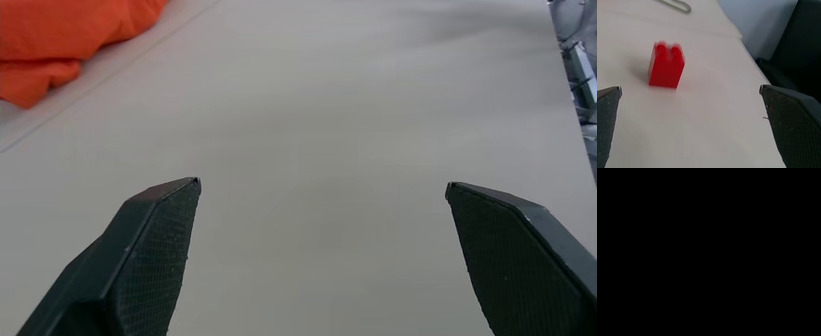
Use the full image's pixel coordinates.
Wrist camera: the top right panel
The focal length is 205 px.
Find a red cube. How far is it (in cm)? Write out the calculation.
Pixel: (666, 64)
Endpoints: (663, 86), (670, 46)
Size in pixels = sqrt((670 - 663)**2 + (86 - 46)**2) = 41 px
True size ~ 4.8 cm
Depth = focal length * true size / size in pixels = 205 * 4.8 / 41 = 24.0 cm
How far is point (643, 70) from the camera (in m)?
0.259
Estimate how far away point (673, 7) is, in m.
0.482
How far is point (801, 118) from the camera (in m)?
0.071
